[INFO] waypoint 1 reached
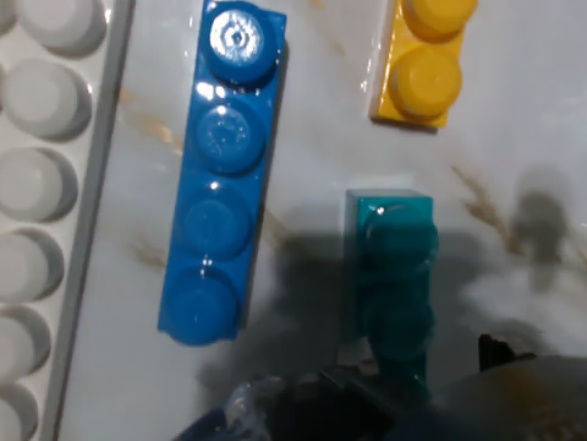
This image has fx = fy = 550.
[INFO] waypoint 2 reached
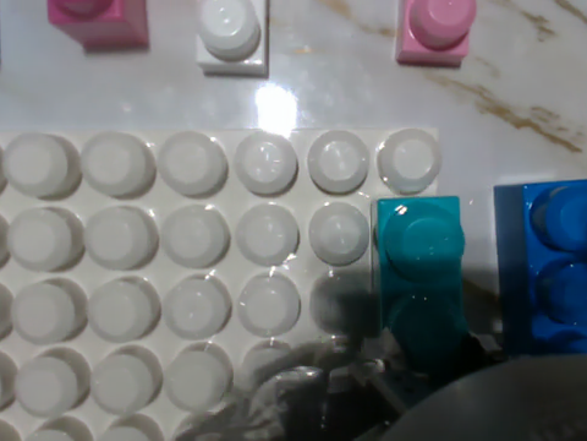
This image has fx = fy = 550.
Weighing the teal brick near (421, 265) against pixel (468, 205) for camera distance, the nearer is the teal brick near (421, 265).
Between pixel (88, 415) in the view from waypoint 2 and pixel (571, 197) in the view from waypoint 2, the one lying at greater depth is pixel (88, 415) in the view from waypoint 2.
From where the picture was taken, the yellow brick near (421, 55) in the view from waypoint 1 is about twenty-two centimetres away.
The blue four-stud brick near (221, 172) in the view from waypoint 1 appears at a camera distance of twenty centimetres.
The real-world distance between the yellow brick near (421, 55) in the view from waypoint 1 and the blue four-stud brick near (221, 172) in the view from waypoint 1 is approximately nine centimetres.
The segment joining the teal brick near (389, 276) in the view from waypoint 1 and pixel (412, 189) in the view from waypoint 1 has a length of six centimetres.
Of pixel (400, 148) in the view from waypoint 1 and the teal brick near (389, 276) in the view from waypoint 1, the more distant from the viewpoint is pixel (400, 148) in the view from waypoint 1.
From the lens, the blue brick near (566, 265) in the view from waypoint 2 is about twenty-three centimetres away.
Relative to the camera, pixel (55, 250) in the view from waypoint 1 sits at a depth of twenty-two centimetres.
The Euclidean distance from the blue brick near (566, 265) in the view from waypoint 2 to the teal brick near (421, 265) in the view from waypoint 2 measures eight centimetres.
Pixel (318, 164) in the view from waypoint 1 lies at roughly twenty-five centimetres from the camera.
